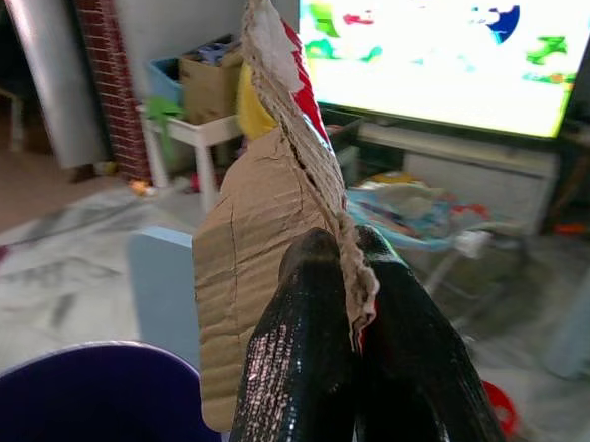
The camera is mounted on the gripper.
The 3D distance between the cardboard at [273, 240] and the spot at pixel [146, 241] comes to forty-two centimetres.
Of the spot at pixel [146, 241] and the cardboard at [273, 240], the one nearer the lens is the cardboard at [273, 240].
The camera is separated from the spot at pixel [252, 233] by fourteen centimetres.
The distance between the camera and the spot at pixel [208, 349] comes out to fifteen centimetres.
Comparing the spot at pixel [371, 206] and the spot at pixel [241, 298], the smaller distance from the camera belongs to the spot at pixel [241, 298].
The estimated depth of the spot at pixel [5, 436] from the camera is thirty-nine centimetres.
